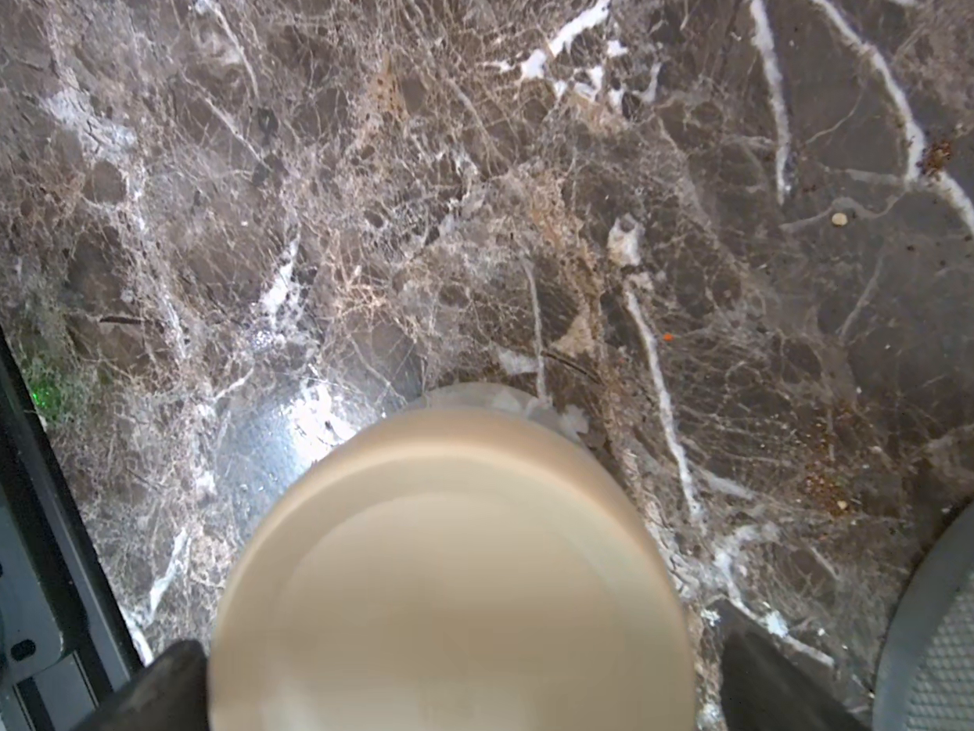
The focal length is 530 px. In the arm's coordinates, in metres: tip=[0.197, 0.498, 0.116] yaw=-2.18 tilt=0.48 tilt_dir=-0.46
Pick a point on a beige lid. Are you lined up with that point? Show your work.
Beige lid: at (449, 684)
Where the gripper would land: (468, 666)
Offset right in the image ≈ -0.002 m
Offset up in the image ≈ 0.005 m (measured parallel to the ground, though from here the point appears below the landing spot)
Image right, in the arm's axes = (cos(yaw), sin(yaw)) = (cos(-2.18), sin(-2.18)) = (-0.572, -0.820)
Image up, in the arm's axes = (-sin(yaw), cos(yaw)) = (0.820, -0.572)
Move = offset right × image right + offset up × image up = -0.002 × (-0.572, -0.820) + 0.005 × (0.820, -0.572) = (0.005, -0.001) m
Goal = tip + move = (0.197, 0.498) + (0.005, -0.001) = (0.202, 0.497) m
Length of the move = √(0.005² + (-0.001)²) = 0.005 m
Lined up (within 0.02 m)? 0.005 < 0.02, so yes
